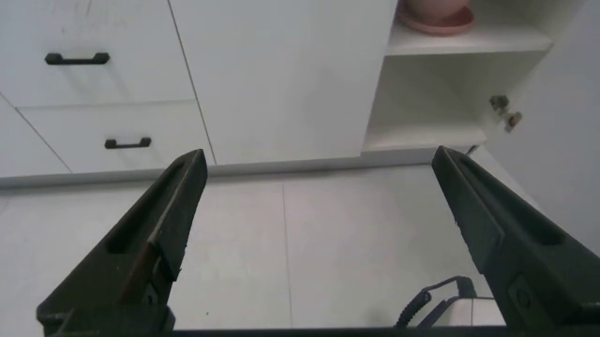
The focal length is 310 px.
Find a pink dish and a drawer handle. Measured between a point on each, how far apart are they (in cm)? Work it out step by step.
Pink dish: pixel (453, 24), depth ≈ 66.2 cm
Drawer handle: pixel (111, 145), depth ≈ 71.3 cm
Offset in the image plane ≈ 81.9 cm
Depth offset = 71.3 - 66.2 = 5.1 cm
Straight-line distance = √(offset in the image plane² + depth offset²) = √(81.9² + 5.1²) = 82.1 cm
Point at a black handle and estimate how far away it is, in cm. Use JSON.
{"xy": [54, 60], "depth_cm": 54.7}
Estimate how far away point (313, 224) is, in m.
0.832
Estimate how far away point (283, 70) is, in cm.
62.2
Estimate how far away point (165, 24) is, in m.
0.531
